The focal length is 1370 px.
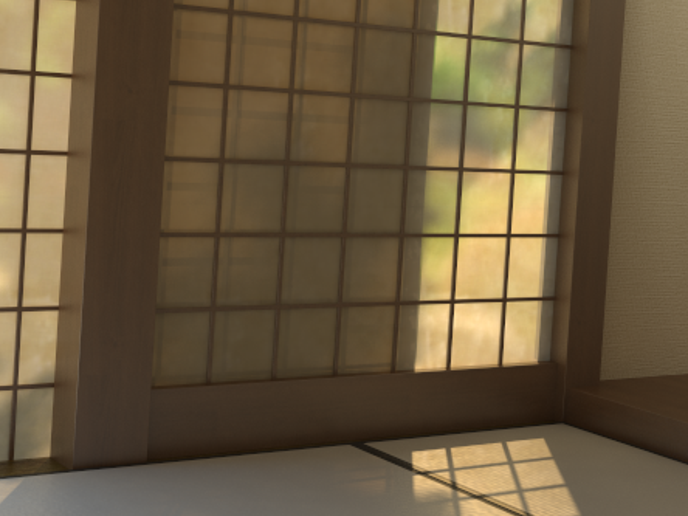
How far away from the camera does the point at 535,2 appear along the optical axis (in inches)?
207

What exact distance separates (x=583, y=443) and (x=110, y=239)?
6.36 feet

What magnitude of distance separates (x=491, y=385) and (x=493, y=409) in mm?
99

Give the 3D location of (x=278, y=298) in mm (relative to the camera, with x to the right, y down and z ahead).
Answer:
(-228, 138, 4786)

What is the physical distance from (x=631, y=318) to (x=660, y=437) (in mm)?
773

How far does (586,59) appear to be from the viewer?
5322 millimetres

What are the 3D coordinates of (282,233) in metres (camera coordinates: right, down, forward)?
(-0.21, -0.09, 4.76)

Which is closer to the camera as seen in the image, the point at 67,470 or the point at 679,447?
the point at 67,470

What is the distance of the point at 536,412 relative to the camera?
5458mm

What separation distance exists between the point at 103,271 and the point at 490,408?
68.4 inches

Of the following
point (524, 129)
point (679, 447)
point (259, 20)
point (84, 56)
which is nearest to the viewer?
point (84, 56)

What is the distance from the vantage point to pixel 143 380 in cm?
444

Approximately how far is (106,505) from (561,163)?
2.38 m

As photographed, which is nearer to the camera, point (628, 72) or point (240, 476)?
point (240, 476)

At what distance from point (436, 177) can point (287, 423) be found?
106cm

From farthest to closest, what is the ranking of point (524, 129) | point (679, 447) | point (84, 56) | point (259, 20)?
point (524, 129), point (679, 447), point (259, 20), point (84, 56)

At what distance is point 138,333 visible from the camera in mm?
4410

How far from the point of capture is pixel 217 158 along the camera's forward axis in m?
4.58

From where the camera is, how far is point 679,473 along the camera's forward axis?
15.6 feet

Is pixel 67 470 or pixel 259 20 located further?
pixel 259 20

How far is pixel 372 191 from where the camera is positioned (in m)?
4.95

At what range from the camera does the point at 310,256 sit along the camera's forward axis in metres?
4.84

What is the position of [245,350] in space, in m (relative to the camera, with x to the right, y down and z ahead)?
(-0.34, 0.32, 4.75)
